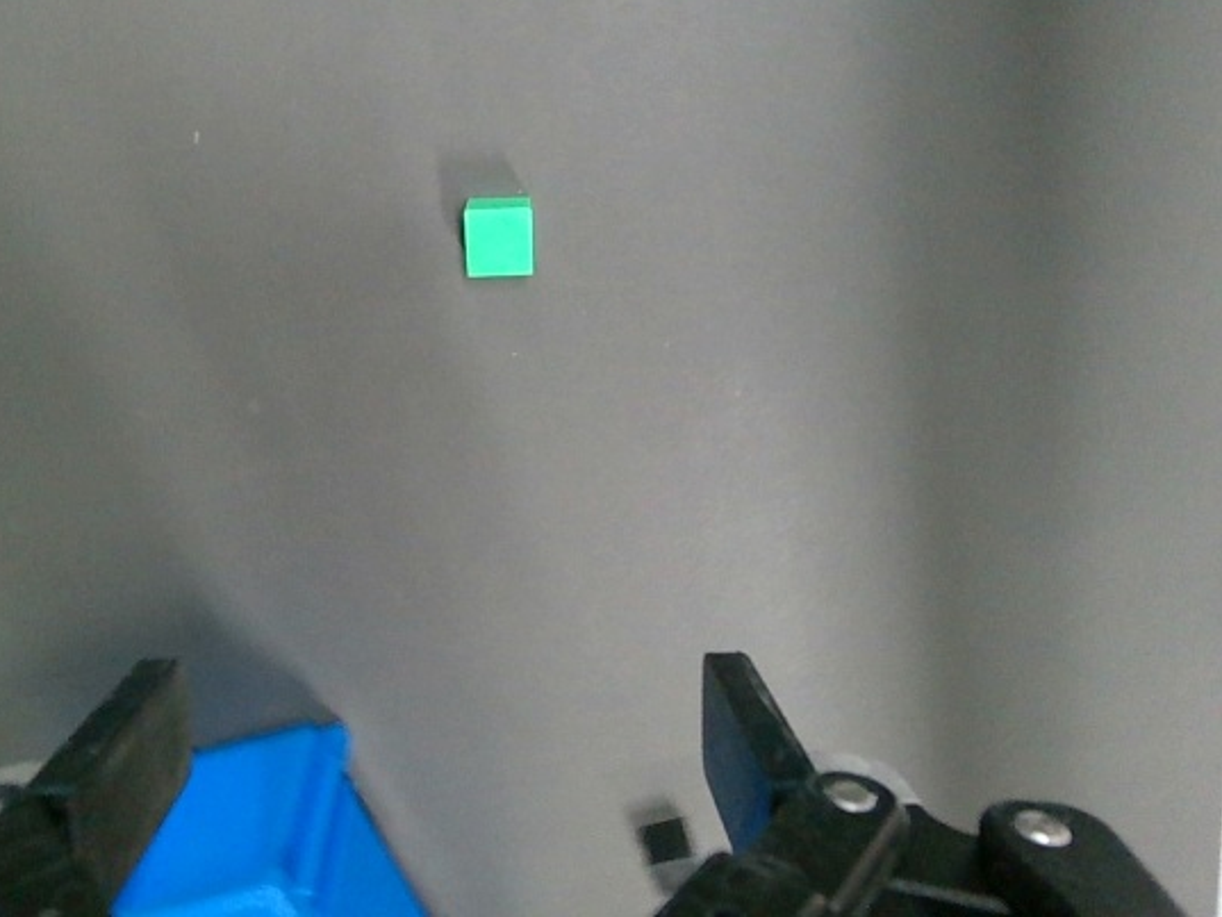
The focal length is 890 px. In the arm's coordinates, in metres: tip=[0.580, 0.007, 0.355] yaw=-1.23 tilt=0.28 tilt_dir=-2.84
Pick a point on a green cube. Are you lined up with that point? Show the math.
Green cube: at (499, 221)
Where the gripper would land: (488, 273)
Error right in the image ≈ 0.007 m
Error up in the image ≈ 0.028 m
Image right, in the arm's axes = (cos(yaw), sin(yaw)) = (cos(-1.23), sin(-1.23)) = (0.334, -0.942)
Image up, in the arm's axes = (-sin(yaw), cos(yaw)) = (0.942, 0.334)
Move = error right × image right + error up × image up = 0.007 × (0.334, -0.942) + 0.028 × (0.942, 0.334) = (0.029, 0.003) m
Goal = tip + move = (0.580, 0.007) + (0.029, 0.003) = (0.609, 0.010) m
Distance to move = √(0.029² + 0.003²) = 0.029 m
Lined up (within 0.02 m)? 0.029 ≥ 0.02, so no
